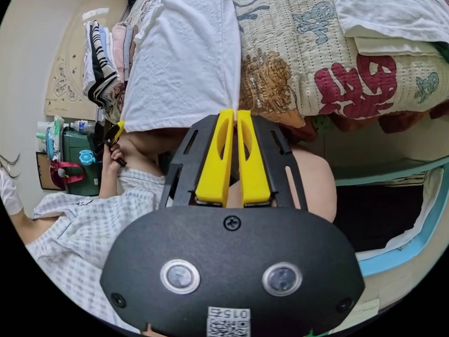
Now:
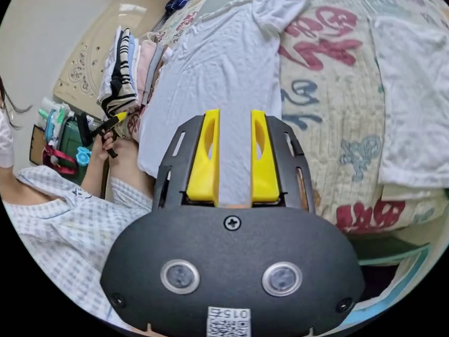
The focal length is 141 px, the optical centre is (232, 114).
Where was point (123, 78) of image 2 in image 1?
[101, 62]
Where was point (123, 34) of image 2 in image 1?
[93, 26]
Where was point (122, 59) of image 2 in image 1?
[96, 46]
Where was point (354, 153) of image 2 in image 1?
[308, 21]
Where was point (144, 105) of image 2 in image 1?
[126, 81]
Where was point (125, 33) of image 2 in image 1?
[94, 25]
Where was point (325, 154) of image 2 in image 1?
[278, 27]
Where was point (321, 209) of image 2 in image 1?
[295, 80]
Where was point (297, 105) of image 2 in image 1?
[247, 6]
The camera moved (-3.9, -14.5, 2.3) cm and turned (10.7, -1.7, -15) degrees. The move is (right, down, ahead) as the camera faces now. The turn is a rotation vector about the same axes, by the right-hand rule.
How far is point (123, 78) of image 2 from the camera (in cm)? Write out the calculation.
Match in image 1: (101, 62)
Lens distortion: too large to triangulate
Estimated depth ≈ 51.4 cm
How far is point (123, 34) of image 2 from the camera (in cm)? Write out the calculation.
Match in image 1: (93, 26)
Lens distortion: too large to triangulate
Estimated depth ≈ 54.2 cm
